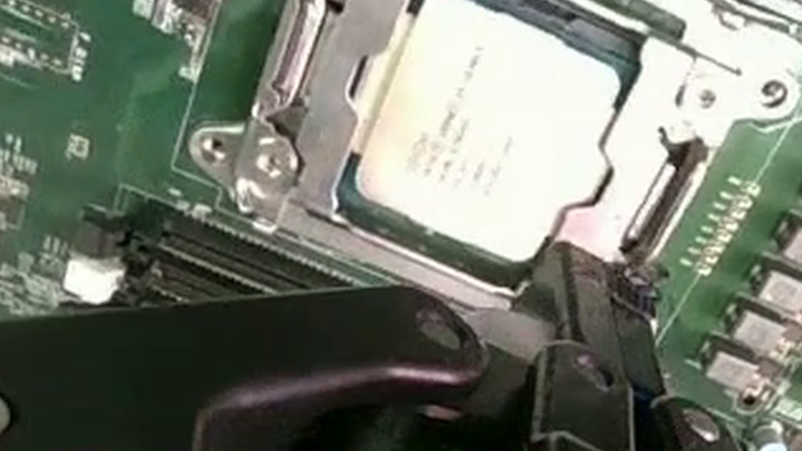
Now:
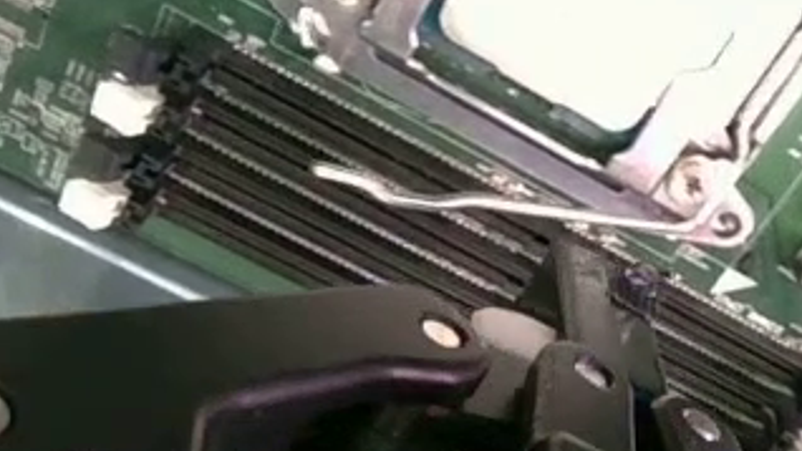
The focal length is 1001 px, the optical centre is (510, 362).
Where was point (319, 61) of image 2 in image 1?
[258, 222]
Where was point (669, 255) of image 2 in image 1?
hidden
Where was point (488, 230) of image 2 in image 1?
hidden
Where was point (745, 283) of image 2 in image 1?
hidden
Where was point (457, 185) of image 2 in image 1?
hidden
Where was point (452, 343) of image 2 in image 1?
on the gripper
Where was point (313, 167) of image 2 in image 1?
hidden
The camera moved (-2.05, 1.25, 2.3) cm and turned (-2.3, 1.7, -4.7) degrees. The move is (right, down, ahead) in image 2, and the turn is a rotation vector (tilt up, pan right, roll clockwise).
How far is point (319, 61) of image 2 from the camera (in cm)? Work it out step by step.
Match in image 1: (258, 222)
Lens distortion: small
Corrected for the turn = (258, 222) rotated by (2.3, -1.7, 4.7) degrees = (239, 158)
Disparity in y = 158 - 61 = 97 px
Pixels from centre = 158 - 362 = -204 px
Depth = (focal length × move down - pixels from centre × move ahead) / disparity = (1001 × 1.25 - (-204) × 2.3) / 97 = (1251.25 - (-469.2)) / 97 = 1720.45 / 97 = 17.7 cm
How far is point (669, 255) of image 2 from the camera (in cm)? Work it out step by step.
Match in image 1: hidden, so can't triangulate
Estimated depth ≈ 19.7 cm
